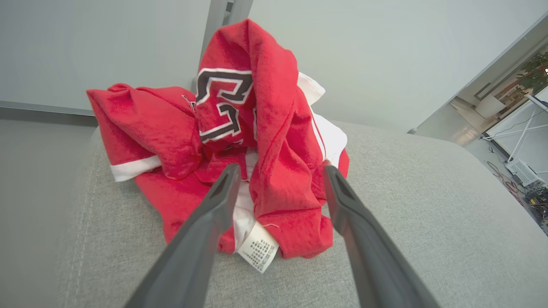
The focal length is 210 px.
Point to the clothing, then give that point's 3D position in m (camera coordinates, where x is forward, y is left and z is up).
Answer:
(265, 107), at (0.120, 0.005, 0.026)

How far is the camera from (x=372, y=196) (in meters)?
0.301

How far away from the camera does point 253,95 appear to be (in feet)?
0.478

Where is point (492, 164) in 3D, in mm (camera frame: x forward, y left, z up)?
(2173, -2379, -121)

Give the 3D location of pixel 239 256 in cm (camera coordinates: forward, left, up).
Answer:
(17.7, 2.9, -8.8)

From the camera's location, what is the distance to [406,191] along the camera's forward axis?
347mm

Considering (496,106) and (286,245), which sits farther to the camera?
(496,106)

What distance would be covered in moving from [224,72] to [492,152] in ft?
11.985

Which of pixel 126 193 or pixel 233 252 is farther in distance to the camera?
pixel 126 193

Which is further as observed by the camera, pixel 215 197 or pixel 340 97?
pixel 340 97

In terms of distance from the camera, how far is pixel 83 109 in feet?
1.722

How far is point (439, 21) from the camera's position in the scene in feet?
1.908

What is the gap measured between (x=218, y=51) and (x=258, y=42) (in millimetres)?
32

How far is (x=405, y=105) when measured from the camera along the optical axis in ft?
2.839

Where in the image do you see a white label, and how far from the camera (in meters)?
(257, 248), 0.156 meters

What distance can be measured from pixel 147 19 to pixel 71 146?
0.380 m

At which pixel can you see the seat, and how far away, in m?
(406,205), 0.318 m

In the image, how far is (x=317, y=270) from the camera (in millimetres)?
192

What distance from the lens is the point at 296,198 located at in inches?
5.78

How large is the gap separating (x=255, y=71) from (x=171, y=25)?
436 millimetres
